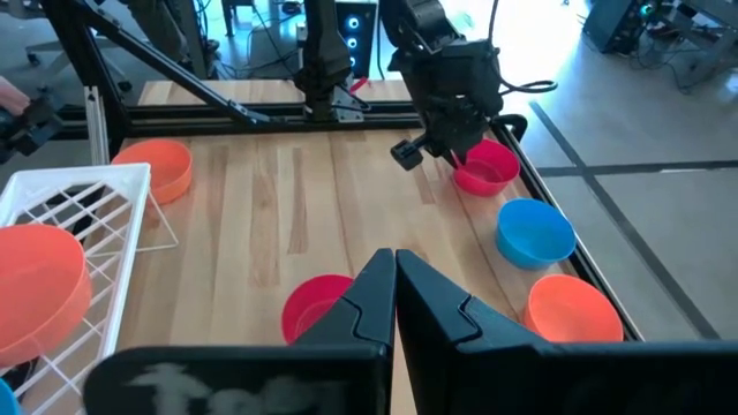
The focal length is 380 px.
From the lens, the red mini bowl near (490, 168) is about 71 cm away.
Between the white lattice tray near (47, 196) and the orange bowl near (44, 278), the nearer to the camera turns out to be the orange bowl.
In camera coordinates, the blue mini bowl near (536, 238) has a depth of 61 cm.
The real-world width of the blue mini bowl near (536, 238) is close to 12 cm.
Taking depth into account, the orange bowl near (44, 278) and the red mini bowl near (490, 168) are 66 cm apart.
